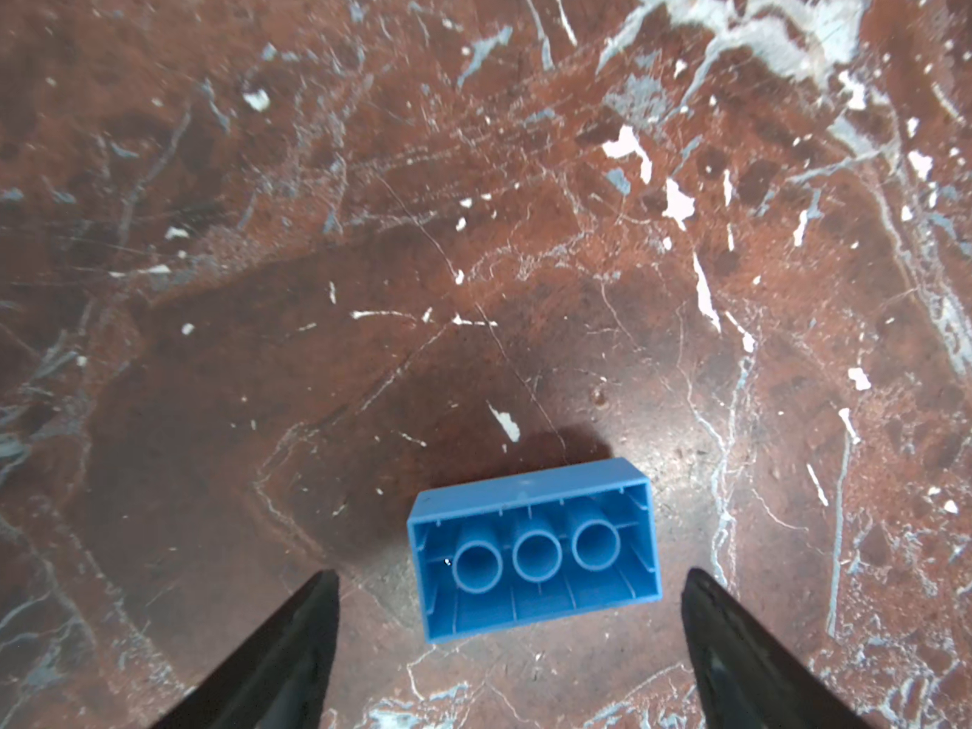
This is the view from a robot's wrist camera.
Which vertical rule-of-thirds line is the marble nearer to: left or right?
Answer:
left
If the blue rectangular plastic brick at (530, 548) slides left in the image, does the sideways gap between it and the marble get smaller?
Answer:
yes
